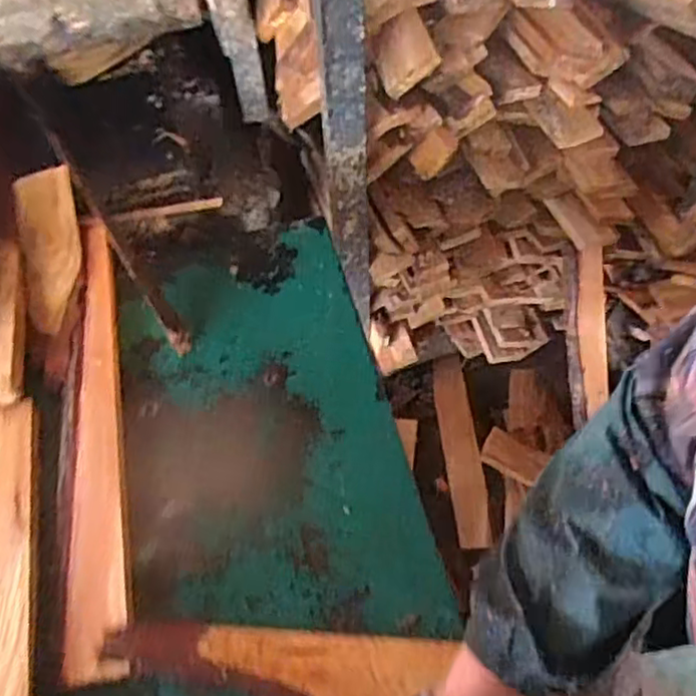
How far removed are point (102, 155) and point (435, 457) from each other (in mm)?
915

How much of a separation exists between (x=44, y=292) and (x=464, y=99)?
0.642 meters

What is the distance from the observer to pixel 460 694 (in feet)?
1.232

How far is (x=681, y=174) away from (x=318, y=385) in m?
0.877

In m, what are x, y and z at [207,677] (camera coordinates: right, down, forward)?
(-0.114, 0.267, 0.548)

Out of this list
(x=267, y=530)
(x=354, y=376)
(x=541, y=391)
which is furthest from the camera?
(x=541, y=391)

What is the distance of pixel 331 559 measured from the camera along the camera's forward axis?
61.8 cm

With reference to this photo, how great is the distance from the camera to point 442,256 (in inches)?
47.70

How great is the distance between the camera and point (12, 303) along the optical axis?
747 millimetres

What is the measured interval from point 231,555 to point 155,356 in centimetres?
22.6

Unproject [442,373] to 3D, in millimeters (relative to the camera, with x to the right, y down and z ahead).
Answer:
(215, 59, 1550)

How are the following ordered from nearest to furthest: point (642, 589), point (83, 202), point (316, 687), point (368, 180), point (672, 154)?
point (642, 589) < point (316, 687) < point (83, 202) < point (368, 180) < point (672, 154)

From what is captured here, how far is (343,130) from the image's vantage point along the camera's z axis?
903 mm

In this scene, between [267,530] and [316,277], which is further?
[316,277]

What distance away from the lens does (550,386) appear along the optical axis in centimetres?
154.4

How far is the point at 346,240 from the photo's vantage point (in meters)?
1.073

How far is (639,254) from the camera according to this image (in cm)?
129.3

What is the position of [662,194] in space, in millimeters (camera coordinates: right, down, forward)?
(570, -278, 1244)

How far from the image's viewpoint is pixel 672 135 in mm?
1153

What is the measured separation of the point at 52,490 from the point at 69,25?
539mm

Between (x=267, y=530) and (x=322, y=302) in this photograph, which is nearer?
(x=267, y=530)

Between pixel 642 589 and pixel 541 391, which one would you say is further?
pixel 541 391

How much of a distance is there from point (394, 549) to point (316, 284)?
314mm
